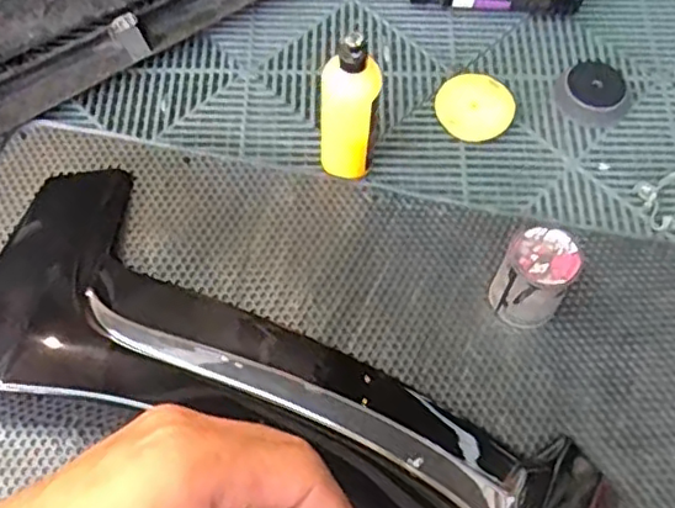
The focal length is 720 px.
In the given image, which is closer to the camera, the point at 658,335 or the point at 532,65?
the point at 658,335

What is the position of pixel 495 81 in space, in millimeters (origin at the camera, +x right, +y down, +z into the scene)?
(207, -225, 936)

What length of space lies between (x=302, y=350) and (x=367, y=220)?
0.604ft

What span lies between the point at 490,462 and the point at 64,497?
0.586m

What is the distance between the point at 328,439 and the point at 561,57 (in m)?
0.625

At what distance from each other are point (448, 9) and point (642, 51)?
0.269 metres

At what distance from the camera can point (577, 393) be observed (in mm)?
758

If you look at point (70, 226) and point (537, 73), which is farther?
point (537, 73)

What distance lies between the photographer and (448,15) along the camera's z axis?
3.293 ft

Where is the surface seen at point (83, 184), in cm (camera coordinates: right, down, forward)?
(-29.4, -8.0, 82.6)

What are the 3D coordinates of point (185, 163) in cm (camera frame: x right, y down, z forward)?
(-18.6, -11.1, 87.6)

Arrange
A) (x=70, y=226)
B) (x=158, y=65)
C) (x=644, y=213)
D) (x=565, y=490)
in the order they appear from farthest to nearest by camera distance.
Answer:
1. (x=158, y=65)
2. (x=644, y=213)
3. (x=70, y=226)
4. (x=565, y=490)

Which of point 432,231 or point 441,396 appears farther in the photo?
point 432,231

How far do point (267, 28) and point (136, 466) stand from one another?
0.864 meters

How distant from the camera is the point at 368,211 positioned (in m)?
0.854

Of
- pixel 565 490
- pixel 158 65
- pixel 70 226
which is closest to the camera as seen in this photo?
pixel 565 490

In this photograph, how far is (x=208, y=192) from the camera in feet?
2.823

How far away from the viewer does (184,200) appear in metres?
0.854

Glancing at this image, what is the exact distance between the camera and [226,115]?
0.929 m

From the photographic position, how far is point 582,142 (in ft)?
2.996

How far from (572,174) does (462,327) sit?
25.9cm

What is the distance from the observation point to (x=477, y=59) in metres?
0.976

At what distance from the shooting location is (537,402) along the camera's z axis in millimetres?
756
